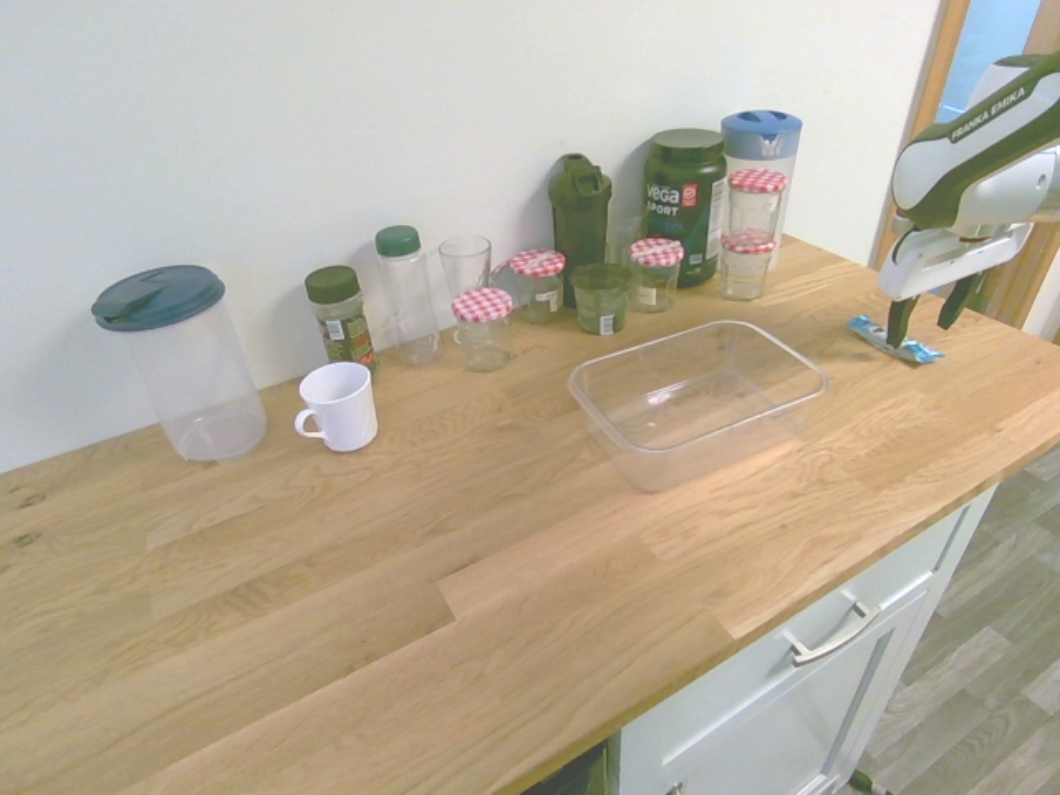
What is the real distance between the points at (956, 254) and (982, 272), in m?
0.09
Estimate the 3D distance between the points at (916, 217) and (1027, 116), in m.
0.14
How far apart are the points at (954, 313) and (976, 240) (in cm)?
14.8
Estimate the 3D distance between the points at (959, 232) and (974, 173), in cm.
20.1
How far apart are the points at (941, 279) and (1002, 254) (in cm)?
9.3
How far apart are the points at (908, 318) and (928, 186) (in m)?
0.26
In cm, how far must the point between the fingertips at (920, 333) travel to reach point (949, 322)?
4.2
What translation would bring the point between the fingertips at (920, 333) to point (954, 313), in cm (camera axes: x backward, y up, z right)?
1.2, 2.5, 3.9
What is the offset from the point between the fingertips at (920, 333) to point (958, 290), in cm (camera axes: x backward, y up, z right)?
2.8, 5.3, 3.3
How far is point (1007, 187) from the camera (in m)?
0.59
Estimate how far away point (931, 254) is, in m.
0.74
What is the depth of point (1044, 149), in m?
0.51
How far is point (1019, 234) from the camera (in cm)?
78.3
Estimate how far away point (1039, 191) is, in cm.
59.3
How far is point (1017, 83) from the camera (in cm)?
51.1
